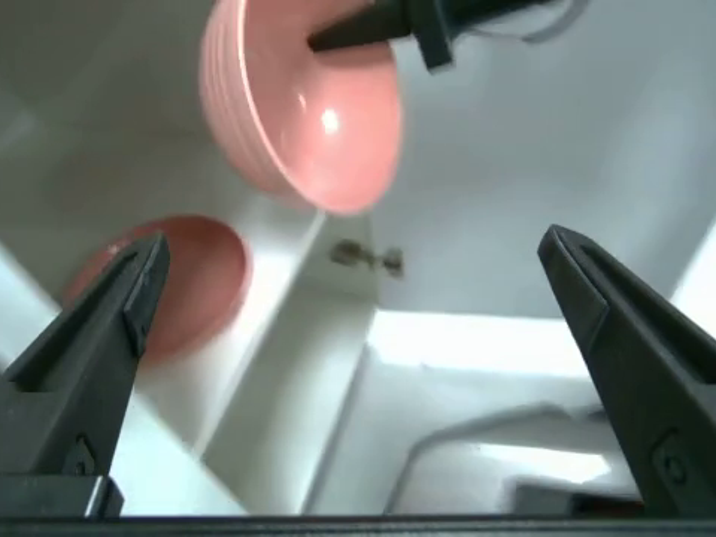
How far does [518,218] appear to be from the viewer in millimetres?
584

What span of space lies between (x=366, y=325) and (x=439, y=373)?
0.160m

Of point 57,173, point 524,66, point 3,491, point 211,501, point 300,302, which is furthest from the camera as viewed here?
point 300,302

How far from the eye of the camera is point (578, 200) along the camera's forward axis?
0.558 m

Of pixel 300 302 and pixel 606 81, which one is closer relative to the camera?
pixel 606 81

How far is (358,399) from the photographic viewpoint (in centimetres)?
77.8

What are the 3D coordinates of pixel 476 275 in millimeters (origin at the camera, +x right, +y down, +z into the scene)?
(155, 10, 658)

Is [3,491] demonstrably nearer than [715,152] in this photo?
Yes

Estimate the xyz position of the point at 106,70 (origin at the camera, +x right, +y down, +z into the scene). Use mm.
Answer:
(-292, -229, 558)

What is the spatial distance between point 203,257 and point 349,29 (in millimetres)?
232

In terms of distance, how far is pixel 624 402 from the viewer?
9.9 centimetres

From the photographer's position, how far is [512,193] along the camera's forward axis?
0.561 m

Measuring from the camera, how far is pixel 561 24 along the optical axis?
43.3cm

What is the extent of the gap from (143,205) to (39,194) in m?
0.148

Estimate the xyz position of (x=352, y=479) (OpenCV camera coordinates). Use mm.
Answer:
(-7, 299, 690)

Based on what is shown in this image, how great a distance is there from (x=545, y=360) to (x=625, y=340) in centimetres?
77.0

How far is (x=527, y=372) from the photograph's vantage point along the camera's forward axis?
79.8 cm

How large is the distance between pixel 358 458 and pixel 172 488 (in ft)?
1.566

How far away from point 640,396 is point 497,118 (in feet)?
1.477

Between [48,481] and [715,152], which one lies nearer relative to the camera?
[48,481]

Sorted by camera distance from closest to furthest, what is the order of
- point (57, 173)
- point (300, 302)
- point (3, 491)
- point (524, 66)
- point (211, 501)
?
1. point (3, 491)
2. point (211, 501)
3. point (524, 66)
4. point (57, 173)
5. point (300, 302)

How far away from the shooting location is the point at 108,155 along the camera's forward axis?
23.86 inches

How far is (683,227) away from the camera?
0.573 meters
